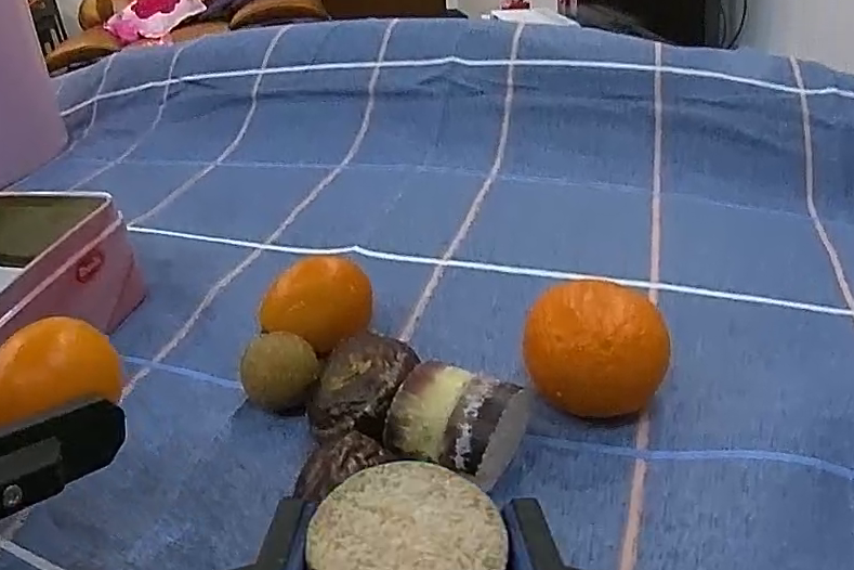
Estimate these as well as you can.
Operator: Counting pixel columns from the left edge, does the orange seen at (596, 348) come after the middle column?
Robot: Yes.
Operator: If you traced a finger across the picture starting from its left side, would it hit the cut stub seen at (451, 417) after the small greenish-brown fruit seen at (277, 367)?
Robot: Yes.
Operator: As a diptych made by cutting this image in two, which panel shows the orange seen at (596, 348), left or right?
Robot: Right.
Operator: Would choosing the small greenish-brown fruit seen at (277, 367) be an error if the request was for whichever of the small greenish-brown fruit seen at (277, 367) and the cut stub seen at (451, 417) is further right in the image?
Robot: Yes.
